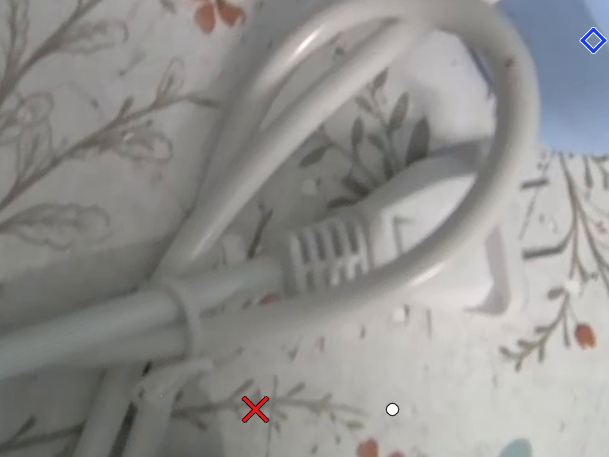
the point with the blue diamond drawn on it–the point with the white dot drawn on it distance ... 73 millimeters
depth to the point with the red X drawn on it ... 105 millimeters
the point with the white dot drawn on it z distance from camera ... 117 millimeters
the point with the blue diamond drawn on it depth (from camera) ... 103 millimeters
